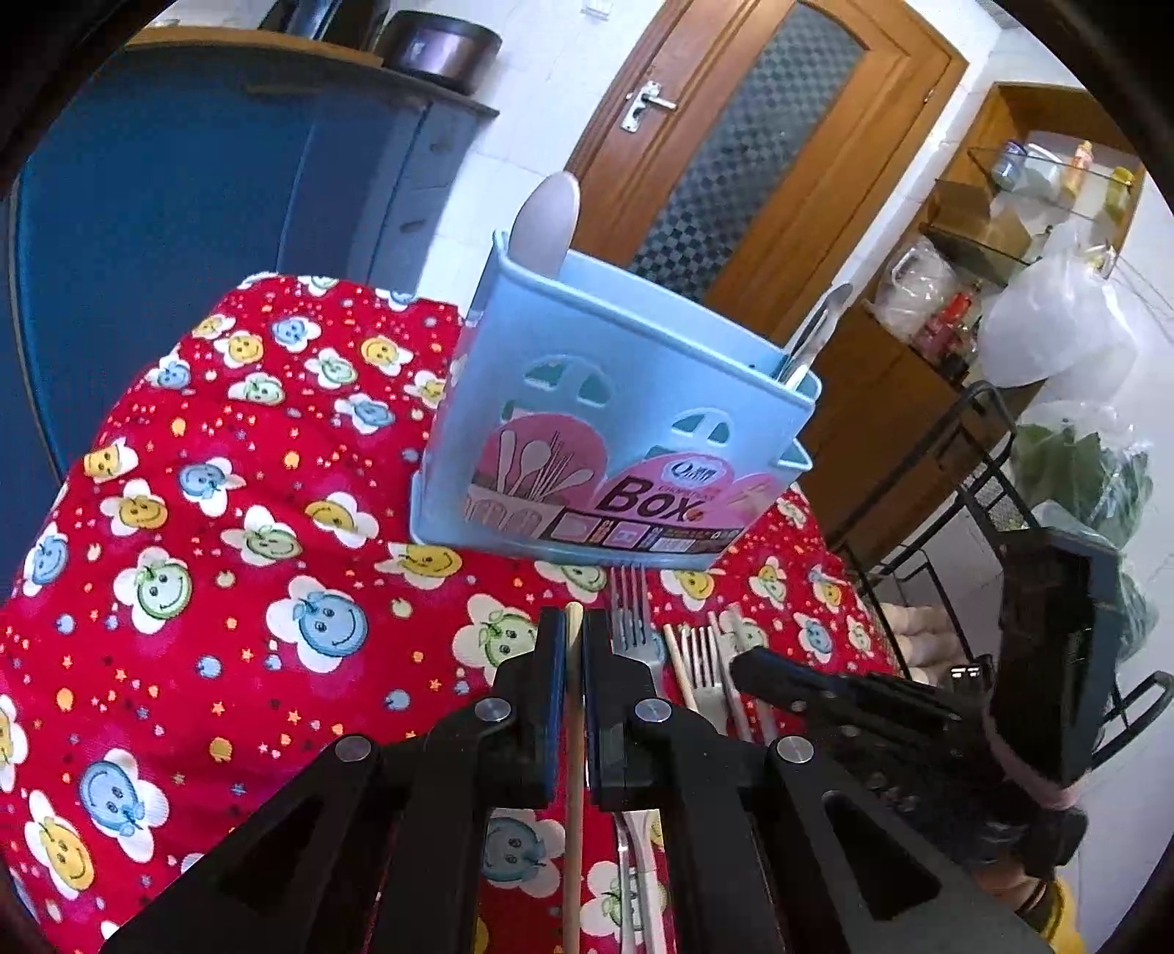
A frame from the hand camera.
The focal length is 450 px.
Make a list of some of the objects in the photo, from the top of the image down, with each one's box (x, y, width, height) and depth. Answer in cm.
white plastic bag: [866, 238, 92, 105]; 85.0 cm
red bottle: [911, 290, 63, 75]; 77.9 cm
silver fork: [608, 567, 58, 130]; 21.4 cm

